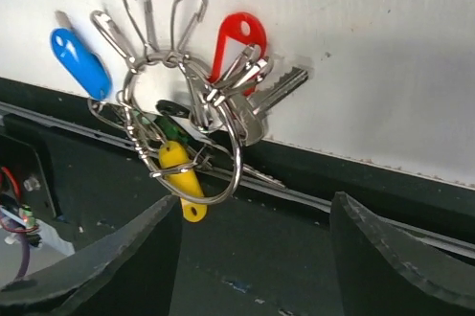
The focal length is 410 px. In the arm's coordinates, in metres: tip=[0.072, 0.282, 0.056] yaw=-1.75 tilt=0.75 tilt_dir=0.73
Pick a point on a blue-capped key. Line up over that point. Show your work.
Blue-capped key: pixel (81, 63)
Spot straight below the gripper: (315, 156)
Gap right in the image ≈ -0.140 m
Gap up in the image ≈ 0.025 m
Image right, in the arm's axes = (cos(yaw), sin(yaw)) = (cos(-1.75), sin(-1.75)) = (-0.178, -0.984)
Image up, in the arm's axes = (-sin(yaw), cos(yaw)) = (0.984, -0.178)
Move = gap right × image right + gap up × image up = -0.140 × (-0.178, -0.984) + 0.025 × (0.984, -0.178) = (0.050, 0.133) m
New position = tip + move = (0.072, 0.282) + (0.050, 0.133) = (0.122, 0.415) m
Distance to move = √(0.050² + 0.133²) = 0.142 m
Lined up to begin with (within 0.02 m)? 0.142 ≥ 0.02, so no
